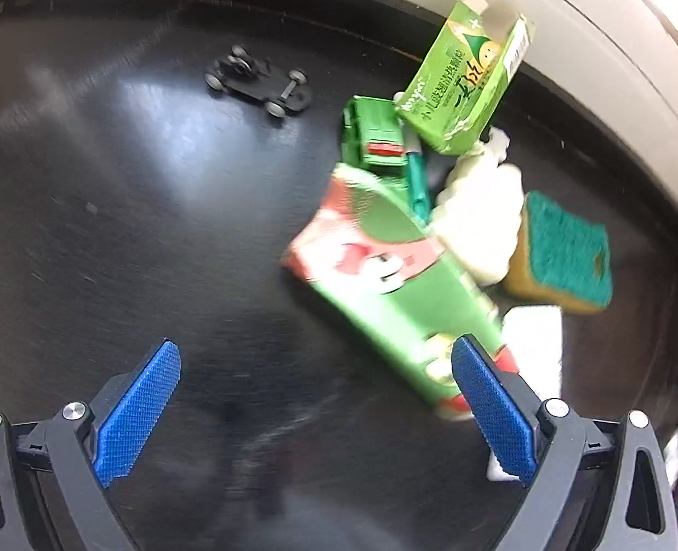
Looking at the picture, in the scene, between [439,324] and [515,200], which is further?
[515,200]

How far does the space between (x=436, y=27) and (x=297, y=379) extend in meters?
0.265

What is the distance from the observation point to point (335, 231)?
0.153 meters

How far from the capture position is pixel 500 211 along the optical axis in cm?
18.7

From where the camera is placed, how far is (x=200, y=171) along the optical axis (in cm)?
17.7

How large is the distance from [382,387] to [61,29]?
401 millimetres

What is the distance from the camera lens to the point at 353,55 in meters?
0.220

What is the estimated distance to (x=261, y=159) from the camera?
18.8cm

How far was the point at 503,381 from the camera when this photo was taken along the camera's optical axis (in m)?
0.084

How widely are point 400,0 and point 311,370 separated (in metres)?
0.269

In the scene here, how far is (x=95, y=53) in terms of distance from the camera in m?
0.170

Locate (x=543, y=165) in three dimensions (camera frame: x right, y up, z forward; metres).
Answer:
(0.180, 0.090, 0.242)

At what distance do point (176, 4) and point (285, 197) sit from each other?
215mm

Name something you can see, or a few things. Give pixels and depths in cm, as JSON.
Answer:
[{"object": "red-and-green snack bag", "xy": [393, 284], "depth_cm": 15.2}, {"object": "small black wheeled chassis", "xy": [259, 84], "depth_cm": 19.5}, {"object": "green carton", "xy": [467, 81], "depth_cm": 16.5}, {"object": "white crumpled wrapper", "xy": [481, 218], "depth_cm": 18.1}, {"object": "green-topped sponge", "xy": [563, 254], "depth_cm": 19.5}, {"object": "black counter", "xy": [64, 245], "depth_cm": 14.8}]

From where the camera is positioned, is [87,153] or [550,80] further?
[550,80]

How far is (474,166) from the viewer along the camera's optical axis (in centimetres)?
19.1

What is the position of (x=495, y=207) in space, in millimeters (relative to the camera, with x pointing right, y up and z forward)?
(96, 39, 187)
